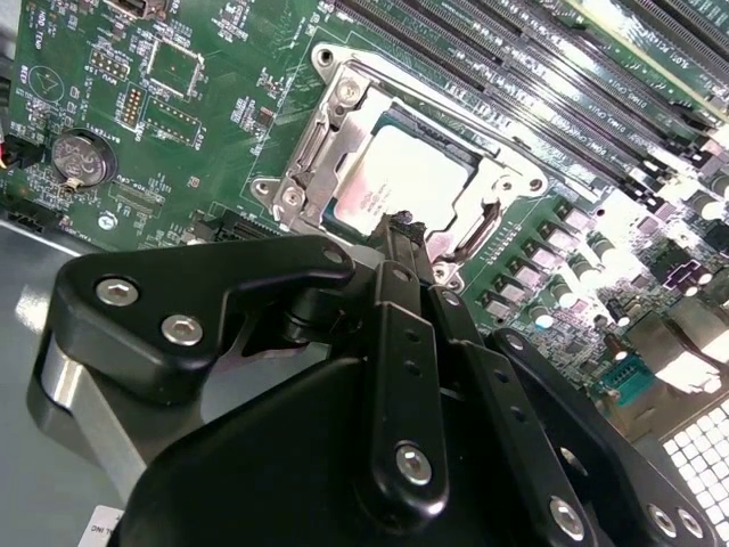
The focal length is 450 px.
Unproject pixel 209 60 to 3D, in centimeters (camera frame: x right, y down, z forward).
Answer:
(-5.4, -7.4, 15.8)

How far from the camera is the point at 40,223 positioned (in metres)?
0.190

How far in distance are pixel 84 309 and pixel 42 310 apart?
0.418ft

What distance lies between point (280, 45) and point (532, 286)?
14.0cm

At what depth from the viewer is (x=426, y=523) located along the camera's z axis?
6.2cm

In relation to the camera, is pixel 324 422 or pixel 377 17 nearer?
pixel 324 422

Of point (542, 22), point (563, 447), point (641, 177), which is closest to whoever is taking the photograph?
point (563, 447)

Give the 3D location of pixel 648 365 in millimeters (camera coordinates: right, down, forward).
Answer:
(128, 42, 201)

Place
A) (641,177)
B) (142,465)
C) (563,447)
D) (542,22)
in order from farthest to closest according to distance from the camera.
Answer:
(641,177) > (542,22) > (563,447) > (142,465)

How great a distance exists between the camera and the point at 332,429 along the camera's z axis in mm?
73

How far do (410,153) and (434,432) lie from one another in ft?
0.385

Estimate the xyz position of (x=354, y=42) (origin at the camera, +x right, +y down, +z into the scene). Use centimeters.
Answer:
(-0.3, -7.8, 15.3)

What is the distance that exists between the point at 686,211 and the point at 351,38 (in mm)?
151

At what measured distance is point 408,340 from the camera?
0.092 metres

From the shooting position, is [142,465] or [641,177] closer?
[142,465]

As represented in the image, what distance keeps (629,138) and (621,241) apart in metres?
0.047

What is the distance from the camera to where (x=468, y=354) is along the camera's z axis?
9.9 centimetres

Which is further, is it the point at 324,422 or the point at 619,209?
the point at 619,209

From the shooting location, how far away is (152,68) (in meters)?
0.159

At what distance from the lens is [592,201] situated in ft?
0.598

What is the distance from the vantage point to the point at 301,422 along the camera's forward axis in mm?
72

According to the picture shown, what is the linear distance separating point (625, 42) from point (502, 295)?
4.11 inches

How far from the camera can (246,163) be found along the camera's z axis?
17.7 cm
